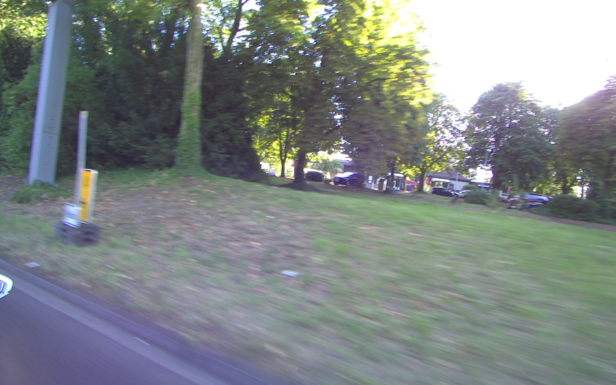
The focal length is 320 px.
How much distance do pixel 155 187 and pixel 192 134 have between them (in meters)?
1.98

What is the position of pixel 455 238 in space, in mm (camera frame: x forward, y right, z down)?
(6114, 2820, 689)

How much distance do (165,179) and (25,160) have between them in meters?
6.70

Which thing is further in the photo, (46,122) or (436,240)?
(46,122)

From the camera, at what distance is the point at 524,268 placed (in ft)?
16.1

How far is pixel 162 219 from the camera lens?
287 inches

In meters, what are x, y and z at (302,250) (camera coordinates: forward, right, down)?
(5.62, -0.12, 0.84)

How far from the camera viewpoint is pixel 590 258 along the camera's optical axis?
17.3 feet

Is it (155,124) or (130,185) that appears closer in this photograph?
(130,185)

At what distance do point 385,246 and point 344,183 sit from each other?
25.5 metres

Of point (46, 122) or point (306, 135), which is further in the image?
point (306, 135)

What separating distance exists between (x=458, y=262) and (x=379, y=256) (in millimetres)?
1246

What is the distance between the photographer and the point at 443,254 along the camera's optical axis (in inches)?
213

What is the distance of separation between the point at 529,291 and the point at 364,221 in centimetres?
336

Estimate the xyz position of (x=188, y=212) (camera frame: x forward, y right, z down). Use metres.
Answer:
(7.62, -2.90, 0.26)

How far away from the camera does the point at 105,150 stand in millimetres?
11352

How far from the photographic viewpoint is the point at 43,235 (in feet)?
18.4

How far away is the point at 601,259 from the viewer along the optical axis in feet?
17.5

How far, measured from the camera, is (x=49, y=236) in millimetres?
5594

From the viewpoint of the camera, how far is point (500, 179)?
3579 cm

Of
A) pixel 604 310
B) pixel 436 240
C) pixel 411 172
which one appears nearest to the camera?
pixel 604 310

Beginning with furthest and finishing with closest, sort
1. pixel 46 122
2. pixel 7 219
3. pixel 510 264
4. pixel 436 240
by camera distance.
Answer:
pixel 46 122, pixel 7 219, pixel 436 240, pixel 510 264

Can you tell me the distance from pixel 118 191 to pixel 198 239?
5.04 m
